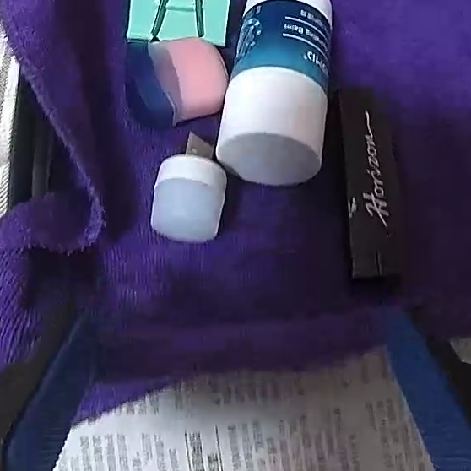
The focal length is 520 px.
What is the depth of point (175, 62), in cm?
18.5
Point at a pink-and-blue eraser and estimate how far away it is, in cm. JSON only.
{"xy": [174, 88], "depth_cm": 18.1}
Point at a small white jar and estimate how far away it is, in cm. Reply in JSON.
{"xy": [186, 197], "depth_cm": 16.1}
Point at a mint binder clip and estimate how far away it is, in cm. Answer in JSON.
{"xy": [176, 7], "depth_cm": 20.4}
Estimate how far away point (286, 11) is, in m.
0.184
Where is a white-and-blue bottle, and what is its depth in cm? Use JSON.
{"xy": [278, 82], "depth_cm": 16.9}
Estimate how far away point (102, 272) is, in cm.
16.5
